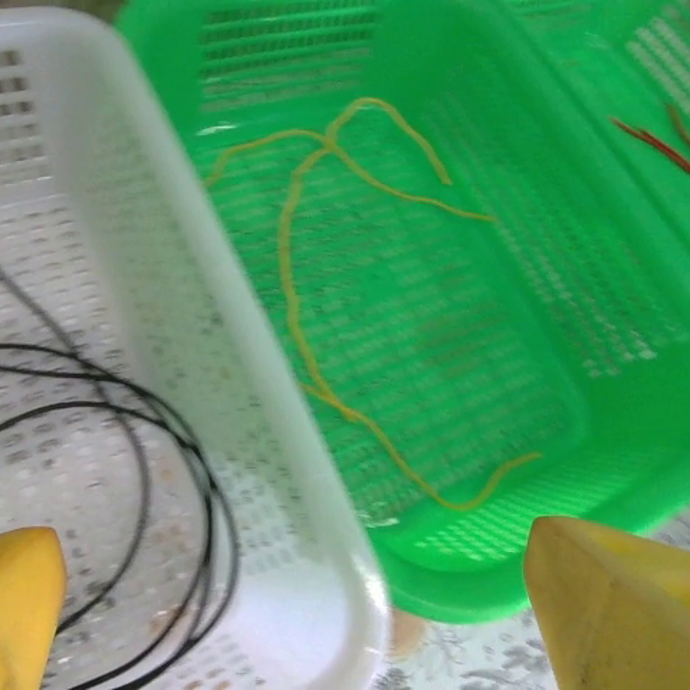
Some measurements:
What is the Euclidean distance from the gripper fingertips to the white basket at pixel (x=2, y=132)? About 0.316 meters.
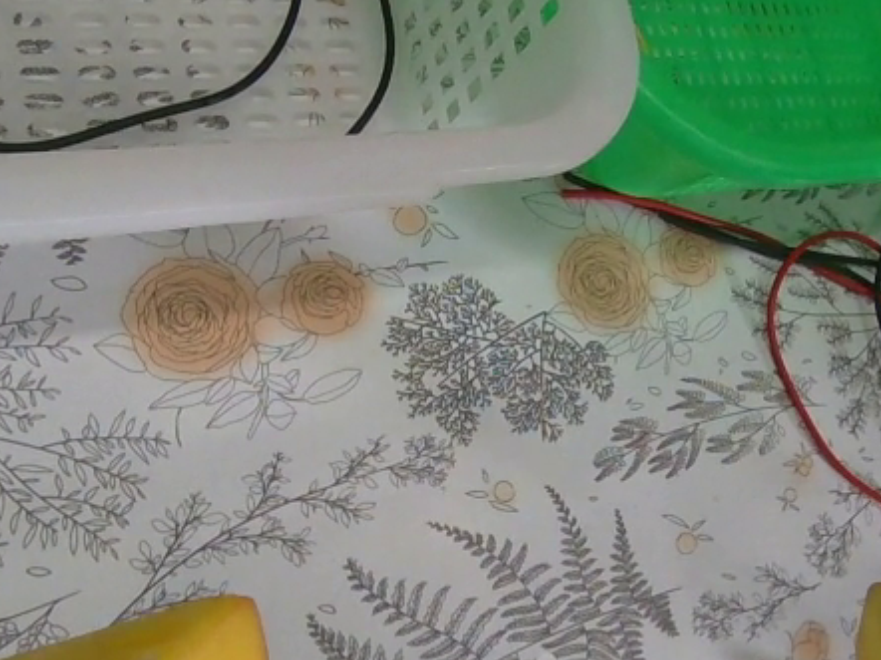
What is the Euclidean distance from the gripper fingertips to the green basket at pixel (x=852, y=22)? About 0.383 meters.
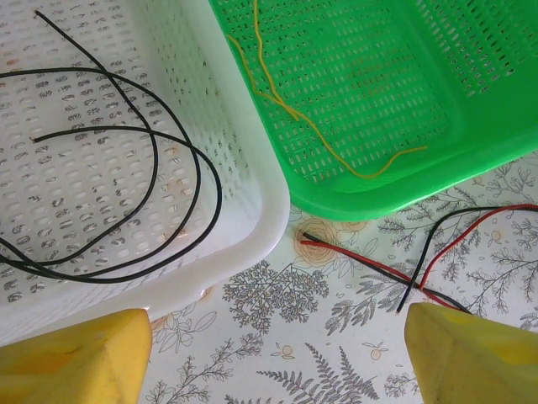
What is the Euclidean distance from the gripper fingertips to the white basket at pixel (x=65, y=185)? About 0.241 meters.
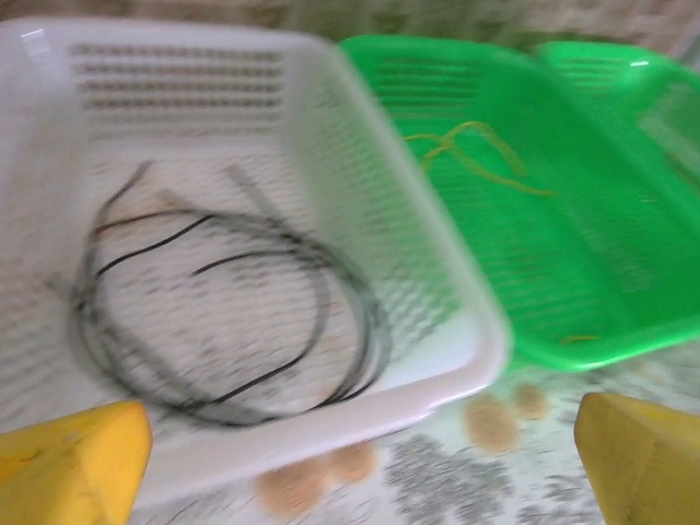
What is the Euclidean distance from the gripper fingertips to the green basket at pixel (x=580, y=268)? About 0.400 meters.
